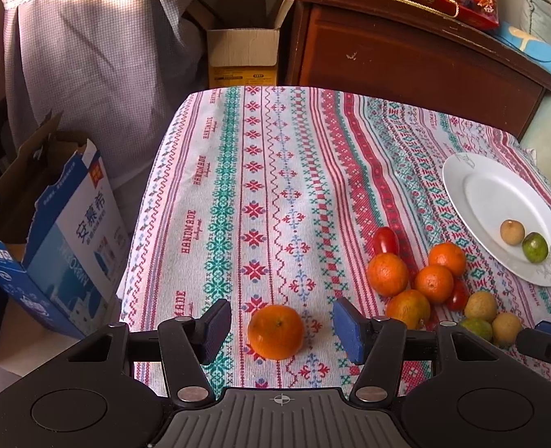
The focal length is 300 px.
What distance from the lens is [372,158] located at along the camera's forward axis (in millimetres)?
314

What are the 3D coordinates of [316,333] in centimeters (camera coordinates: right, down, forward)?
(2.5, 6.8, 18.2)

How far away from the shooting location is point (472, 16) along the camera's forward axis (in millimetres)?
415

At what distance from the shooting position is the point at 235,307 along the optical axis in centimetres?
18.9

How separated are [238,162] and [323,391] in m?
0.249

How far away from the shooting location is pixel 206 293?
193 millimetres

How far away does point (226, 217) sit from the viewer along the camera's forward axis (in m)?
0.237

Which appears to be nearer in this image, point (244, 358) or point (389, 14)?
point (244, 358)

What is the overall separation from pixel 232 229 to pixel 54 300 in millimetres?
313

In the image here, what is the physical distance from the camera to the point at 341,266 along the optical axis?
222mm

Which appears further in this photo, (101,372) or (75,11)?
(75,11)

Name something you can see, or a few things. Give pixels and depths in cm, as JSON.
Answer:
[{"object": "wooden cabinet", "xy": [405, 56], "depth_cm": 35.2}, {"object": "lone tangerine", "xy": [276, 331], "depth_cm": 15.8}, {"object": "plate", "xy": [486, 191], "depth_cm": 30.6}, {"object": "blue carton", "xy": [50, 235], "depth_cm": 32.0}]

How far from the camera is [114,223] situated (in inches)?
19.84

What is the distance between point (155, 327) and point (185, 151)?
0.179m

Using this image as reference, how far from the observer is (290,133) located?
1.084 ft

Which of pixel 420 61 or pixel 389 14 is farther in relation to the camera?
pixel 420 61

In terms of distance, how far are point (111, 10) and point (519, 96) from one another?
667 mm

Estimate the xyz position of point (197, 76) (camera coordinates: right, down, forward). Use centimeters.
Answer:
(-14.7, -27.6, 51.0)
